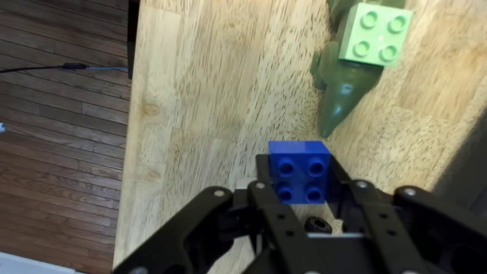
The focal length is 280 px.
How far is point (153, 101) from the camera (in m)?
0.259
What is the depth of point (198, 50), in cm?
24.1
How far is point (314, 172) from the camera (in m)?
0.155
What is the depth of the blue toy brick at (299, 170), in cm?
16.4
